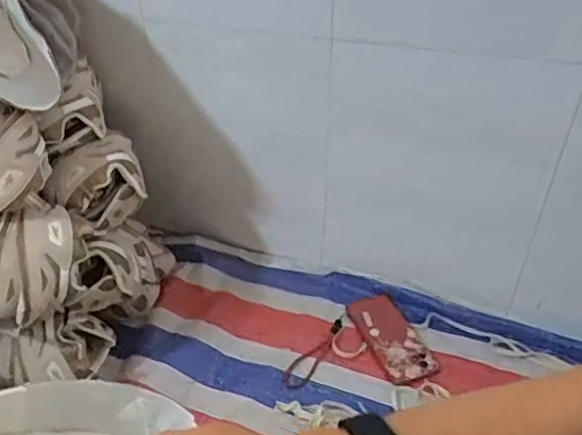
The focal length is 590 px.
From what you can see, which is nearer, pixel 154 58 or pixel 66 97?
pixel 66 97

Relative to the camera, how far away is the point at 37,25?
700 mm

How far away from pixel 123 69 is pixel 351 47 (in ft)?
1.138

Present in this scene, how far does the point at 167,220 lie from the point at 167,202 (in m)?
0.070

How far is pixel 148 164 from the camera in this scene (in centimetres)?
99.2

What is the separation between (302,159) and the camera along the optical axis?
37.08 inches

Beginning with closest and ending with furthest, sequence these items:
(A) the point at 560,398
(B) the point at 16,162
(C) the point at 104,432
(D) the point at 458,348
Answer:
1. (A) the point at 560,398
2. (C) the point at 104,432
3. (B) the point at 16,162
4. (D) the point at 458,348

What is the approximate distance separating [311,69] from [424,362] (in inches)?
18.10

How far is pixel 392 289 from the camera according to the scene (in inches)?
39.29

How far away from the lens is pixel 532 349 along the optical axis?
923 mm

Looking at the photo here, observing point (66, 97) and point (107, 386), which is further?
point (66, 97)

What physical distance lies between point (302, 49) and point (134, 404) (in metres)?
0.484

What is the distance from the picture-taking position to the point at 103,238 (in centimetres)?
83.1

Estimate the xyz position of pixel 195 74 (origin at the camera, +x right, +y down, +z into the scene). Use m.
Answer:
(-0.154, -0.228, 0.926)

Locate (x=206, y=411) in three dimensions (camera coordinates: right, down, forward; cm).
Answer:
(-12.6, 28.3, 85.9)

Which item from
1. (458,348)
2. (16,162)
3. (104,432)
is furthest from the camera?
(458,348)

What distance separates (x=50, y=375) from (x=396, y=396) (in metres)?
0.486

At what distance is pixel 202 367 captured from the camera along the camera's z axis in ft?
2.935

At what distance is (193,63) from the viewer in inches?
35.70

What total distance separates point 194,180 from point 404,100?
371mm

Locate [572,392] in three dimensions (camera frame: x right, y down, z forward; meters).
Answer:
(0.161, 0.102, 0.378)

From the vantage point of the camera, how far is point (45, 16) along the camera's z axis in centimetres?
71.3

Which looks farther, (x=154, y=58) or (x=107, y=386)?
(x=154, y=58)
